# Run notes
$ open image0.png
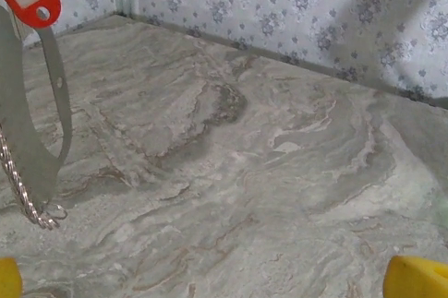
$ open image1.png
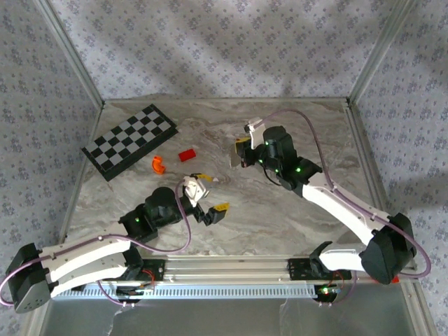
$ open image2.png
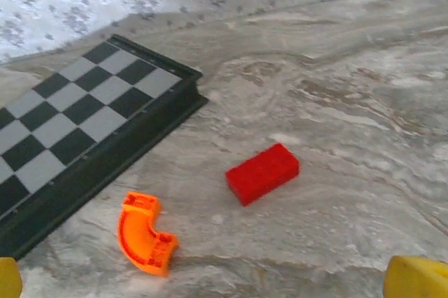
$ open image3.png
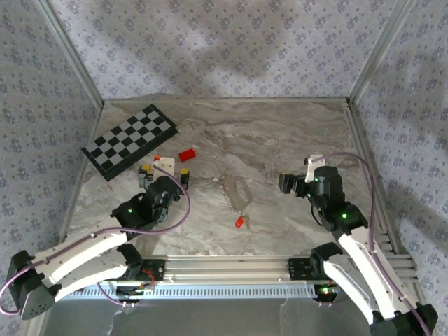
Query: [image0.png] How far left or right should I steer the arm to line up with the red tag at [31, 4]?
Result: Left 7.6 centimetres
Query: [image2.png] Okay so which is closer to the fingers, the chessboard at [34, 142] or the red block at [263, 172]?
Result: The red block
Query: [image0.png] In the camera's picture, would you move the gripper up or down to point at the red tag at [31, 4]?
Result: Up
